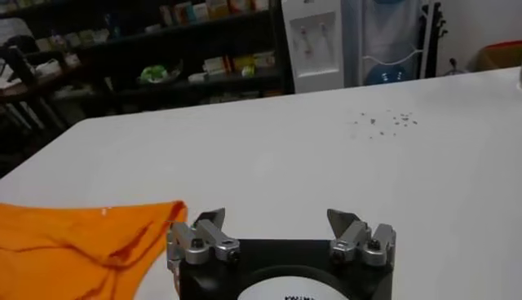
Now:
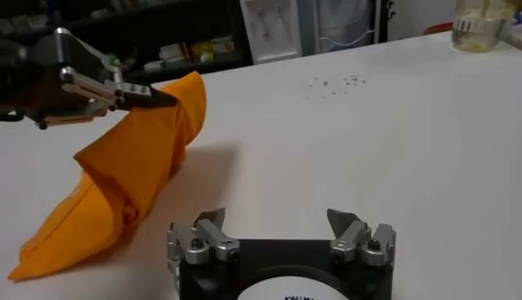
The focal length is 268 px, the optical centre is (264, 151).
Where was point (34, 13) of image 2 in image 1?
[98, 28]
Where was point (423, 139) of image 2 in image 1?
[483, 200]
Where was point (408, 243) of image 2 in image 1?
out of view
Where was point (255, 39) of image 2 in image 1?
[297, 56]
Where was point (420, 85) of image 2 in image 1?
[479, 131]
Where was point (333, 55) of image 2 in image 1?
[380, 87]
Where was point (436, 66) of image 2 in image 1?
[499, 109]
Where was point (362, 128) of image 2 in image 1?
[412, 178]
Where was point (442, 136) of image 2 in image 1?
[507, 198]
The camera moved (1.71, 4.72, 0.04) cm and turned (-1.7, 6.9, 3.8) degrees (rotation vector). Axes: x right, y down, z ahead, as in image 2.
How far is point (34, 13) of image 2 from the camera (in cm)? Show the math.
Match in image 1: (98, 28)
Lens distortion: small
Without the rotation = (98, 28) rotated by (1.7, -6.9, -3.8) degrees = (37, 20)
Disparity in y = 20 - 13 = 7 px, too small to triangulate
Estimated depth ~ 187.2 cm
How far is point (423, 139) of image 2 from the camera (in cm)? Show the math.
Match in image 1: (483, 200)
Lens distortion: small
Without the rotation = (483, 200) rotated by (1.7, -6.9, -3.8) degrees = (435, 176)
Disparity in y = 176 - 139 = 37 px
Pixels from centre = 176 - 151 = 25 px
Depth = (focal length * move down - pixels from centre * move ahead) / disparity = (268 * 4.72 - 25 * 0.04) / 37 = (1264.96 - 1) / 37 = 1263.96 / 37 = 34.2 cm
